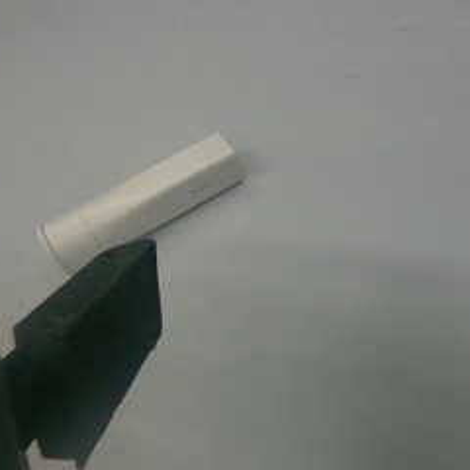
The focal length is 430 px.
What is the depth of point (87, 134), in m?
0.242
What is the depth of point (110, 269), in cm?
8.2
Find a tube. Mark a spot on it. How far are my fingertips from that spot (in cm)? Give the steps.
Where the fingertips would meet: pixel (322, 266), depth ≈ 11.2 cm
Tube: pixel (143, 200), depth ≈ 18.1 cm
Forward = object depth − fingertip depth = 18.1 − 11.2 = 6.9 cm
Right of the fingertips ≈ -7.0 cm
Down from the fingertips ≈ -2.3 cm
Total distance = √(forward² + right² + down²) = √(6.9² + (-7.0)² + (-2.3)²) = 10.1 cm
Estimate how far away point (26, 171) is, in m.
0.233
